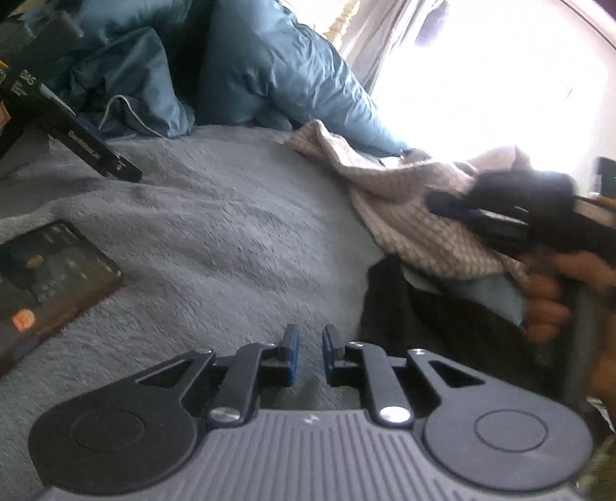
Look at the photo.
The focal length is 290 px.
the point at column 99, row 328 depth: 0.109 m
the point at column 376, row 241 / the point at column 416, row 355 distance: 0.271 m
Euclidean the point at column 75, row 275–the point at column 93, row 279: 0.012 m
